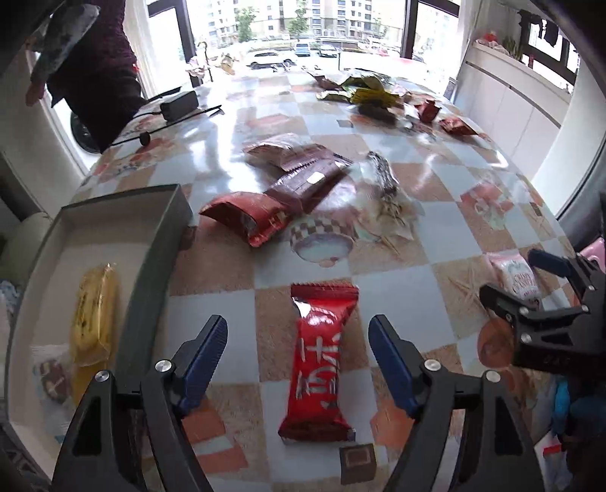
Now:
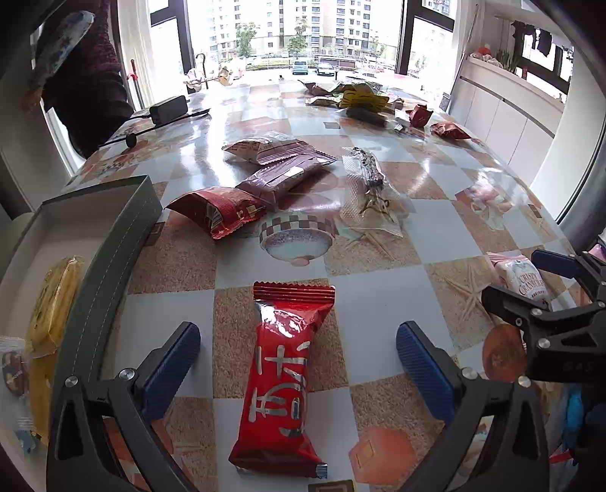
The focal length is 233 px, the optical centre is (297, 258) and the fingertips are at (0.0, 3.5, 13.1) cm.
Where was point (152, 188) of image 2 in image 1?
[182, 195]
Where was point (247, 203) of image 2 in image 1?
[277, 210]
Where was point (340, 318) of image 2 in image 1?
[362, 312]
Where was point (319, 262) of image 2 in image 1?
[343, 263]
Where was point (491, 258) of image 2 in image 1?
[490, 258]
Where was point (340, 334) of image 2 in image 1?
[362, 326]
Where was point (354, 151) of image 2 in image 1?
[369, 155]
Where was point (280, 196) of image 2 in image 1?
[305, 201]
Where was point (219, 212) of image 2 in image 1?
[253, 221]
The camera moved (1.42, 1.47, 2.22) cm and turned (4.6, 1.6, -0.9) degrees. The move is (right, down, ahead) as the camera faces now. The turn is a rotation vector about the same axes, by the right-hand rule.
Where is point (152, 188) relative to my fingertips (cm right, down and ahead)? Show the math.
In image 1: (182, 195)
Lens distortion: too large to triangulate
Estimated depth: about 14.8 cm
Right of the camera: about -11.2 cm
Down from the camera: about -5.4 cm
From the fingertips = (right, down, depth) - fingertips = (-11.2, -5.4, 14.8) - (0.0, 3.5, 13.1) = (-11.2, -8.9, 1.7) cm
Is that point where the fingertips would close? no
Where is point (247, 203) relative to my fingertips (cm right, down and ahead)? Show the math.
In image 1: (277, 210)
Lens distortion: small
With the camera's turn undone = (277, 210) rotated by (-4.6, -1.6, 0.9) degrees = (271, 229)
Disparity in y = 229 - 203 = 26 px
Pixels from centre = 229 - 258 = -29 px
Depth = (focal length * move down - pixels from centre * move ahead) / disparity = (233 * 1.47 - (-29) * 2.22) / 26 = (342.51 - (-64.38)) / 26 = 406.89 / 26 = 15.6 cm
Right of the camera: about -3.5 cm
Down from the camera: about -3.8 cm
From the fingertips = (right, down, depth) - fingertips = (-3.5, -3.8, 15.6) - (0.0, 3.5, 13.1) = (-3.5, -7.3, 2.5) cm
Is that point where the fingertips would close? no
